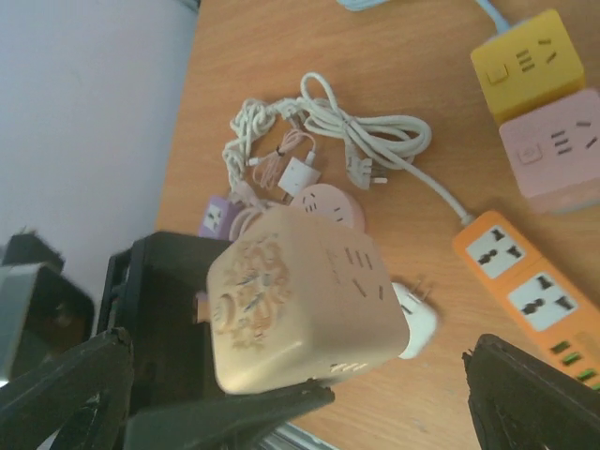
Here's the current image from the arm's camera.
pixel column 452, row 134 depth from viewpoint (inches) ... 14.7
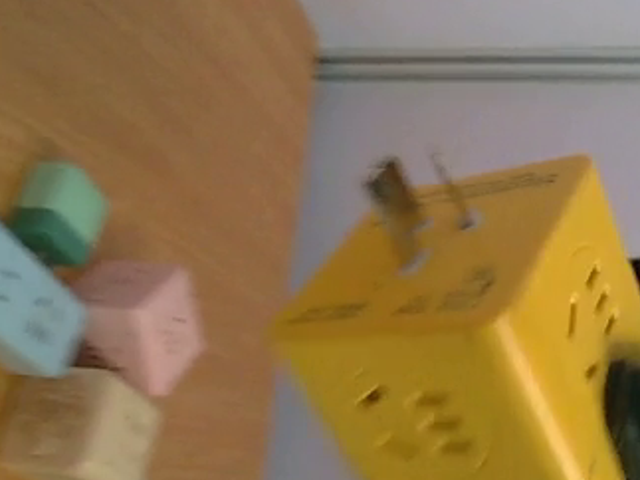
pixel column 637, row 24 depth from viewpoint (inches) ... 31.0
